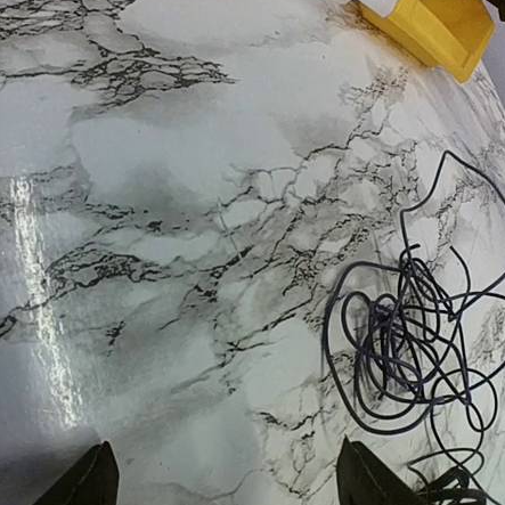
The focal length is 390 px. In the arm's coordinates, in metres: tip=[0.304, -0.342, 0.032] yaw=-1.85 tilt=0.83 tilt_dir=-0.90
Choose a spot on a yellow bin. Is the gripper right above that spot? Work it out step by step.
Yellow bin: at (446, 38)
Going straight down, the gripper lands at: (188, 447)
Error right in the picture ≈ 0.195 m
Error up in the picture ≈ 0.252 m
Picture right, in the arm's axes = (cos(yaw), sin(yaw)) = (cos(-1.85), sin(-1.85)) = (-0.276, -0.961)
Picture up, in the arm's axes = (-sin(yaw), cos(yaw)) = (0.961, -0.276)
Move = error right * picture right + error up * picture up = 0.195 * (-0.276, -0.961) + 0.252 * (0.961, -0.276) = (0.188, -0.257) m
New position = tip + move = (0.304, -0.342) + (0.188, -0.257) = (0.492, -0.599) m
Length of the move = sqrt(0.188^2 + (-0.257)^2) = 0.318 m
Lined up (within 0.02 m)? 0.318 >= 0.02, so no
